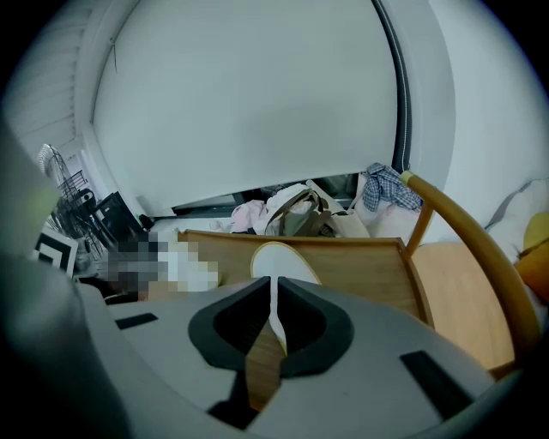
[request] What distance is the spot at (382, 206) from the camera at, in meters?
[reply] It's roughly 0.410 m from the lens.
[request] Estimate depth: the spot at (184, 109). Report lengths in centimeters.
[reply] About 47.3 cm from the camera.
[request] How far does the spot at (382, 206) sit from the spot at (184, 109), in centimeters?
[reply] Somewhere around 102.0 cm.
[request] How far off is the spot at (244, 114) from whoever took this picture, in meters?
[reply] Roughly 0.472 m.
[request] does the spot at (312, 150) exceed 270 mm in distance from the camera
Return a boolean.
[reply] True
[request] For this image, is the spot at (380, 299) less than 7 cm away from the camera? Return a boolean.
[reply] False
